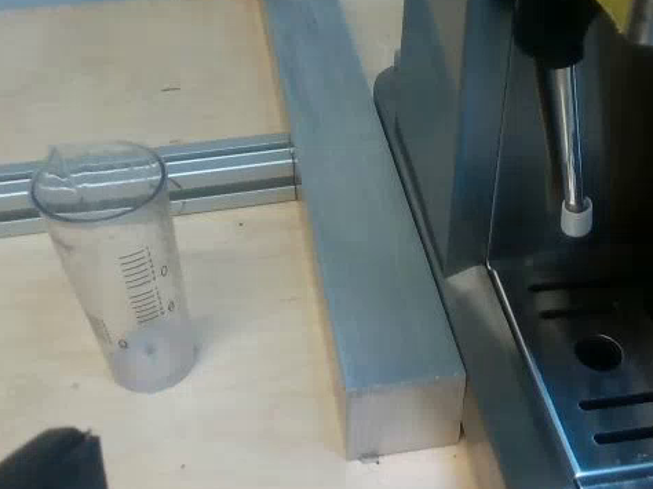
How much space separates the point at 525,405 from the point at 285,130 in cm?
25.9

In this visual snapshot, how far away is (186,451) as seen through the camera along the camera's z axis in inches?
14.38

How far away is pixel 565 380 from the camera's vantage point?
1.048ft

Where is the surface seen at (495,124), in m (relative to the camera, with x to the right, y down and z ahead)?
(0.067, -0.047, 0.331)

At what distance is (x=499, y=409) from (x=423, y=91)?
15.6cm

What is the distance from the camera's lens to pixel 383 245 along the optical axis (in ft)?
1.259

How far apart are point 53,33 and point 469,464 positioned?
1.573ft

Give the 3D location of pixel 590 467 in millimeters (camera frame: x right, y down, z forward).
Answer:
(92, 78, 287)

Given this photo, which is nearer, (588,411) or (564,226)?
(588,411)

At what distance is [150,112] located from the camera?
0.576 metres

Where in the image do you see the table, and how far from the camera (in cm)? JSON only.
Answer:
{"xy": [236, 486], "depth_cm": 35.0}

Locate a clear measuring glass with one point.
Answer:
(123, 266)

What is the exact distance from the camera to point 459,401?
0.340m

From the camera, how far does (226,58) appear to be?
2.053 ft

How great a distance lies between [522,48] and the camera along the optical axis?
0.304m

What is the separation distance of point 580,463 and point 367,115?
0.806ft

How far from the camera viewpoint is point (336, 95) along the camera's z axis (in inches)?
19.17

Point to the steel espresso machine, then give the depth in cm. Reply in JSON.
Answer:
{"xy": [456, 101], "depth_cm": 33.0}

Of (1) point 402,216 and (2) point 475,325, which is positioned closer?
(2) point 475,325

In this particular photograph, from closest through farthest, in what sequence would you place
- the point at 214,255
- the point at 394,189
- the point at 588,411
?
1. the point at 588,411
2. the point at 394,189
3. the point at 214,255

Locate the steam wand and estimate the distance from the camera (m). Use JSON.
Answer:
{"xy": [571, 142], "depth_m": 0.328}

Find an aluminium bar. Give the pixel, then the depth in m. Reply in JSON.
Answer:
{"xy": [346, 211], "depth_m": 0.404}
